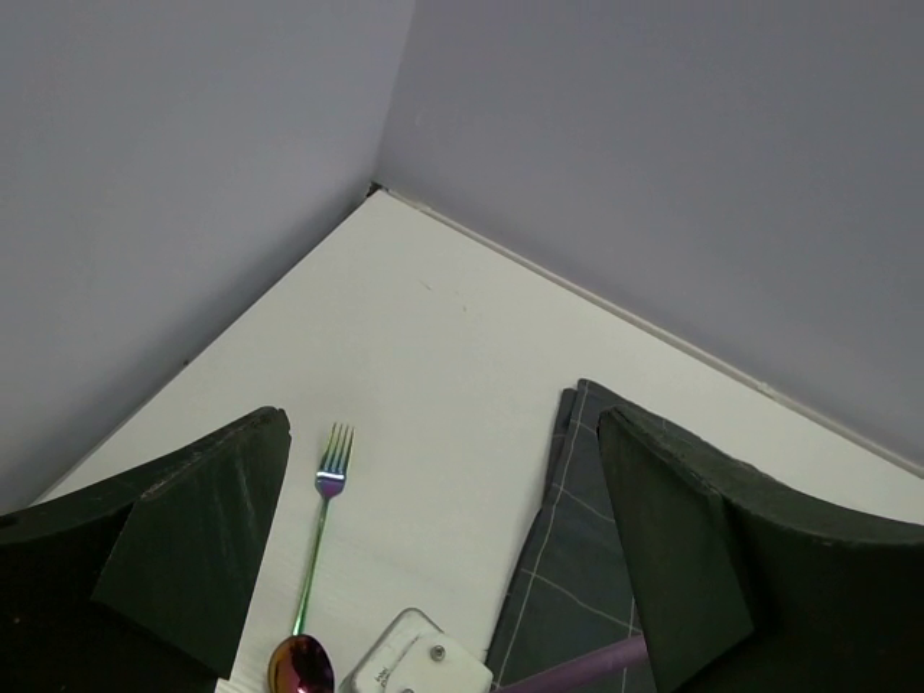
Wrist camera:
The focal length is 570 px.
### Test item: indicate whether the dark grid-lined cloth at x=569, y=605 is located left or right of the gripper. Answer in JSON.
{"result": "right"}

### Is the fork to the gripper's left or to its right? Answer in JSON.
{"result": "left"}

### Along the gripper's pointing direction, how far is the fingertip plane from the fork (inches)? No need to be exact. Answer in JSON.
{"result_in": 6}

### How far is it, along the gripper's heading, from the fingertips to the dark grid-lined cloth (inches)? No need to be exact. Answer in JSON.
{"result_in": 2}

